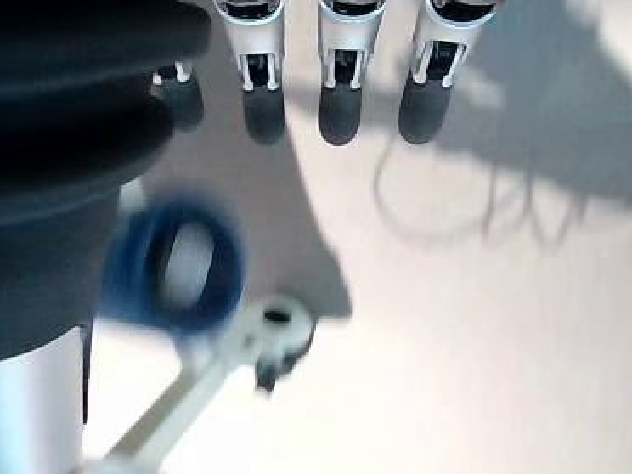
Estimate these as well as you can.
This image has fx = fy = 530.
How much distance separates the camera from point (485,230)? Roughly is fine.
That's 0.57 m.
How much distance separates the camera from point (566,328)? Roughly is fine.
That's 0.60 m.
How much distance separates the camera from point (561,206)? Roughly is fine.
That's 0.55 m.
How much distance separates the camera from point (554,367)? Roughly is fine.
That's 0.62 m.
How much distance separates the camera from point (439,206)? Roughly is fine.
That's 0.57 m.
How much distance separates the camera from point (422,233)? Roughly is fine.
That's 0.59 m.
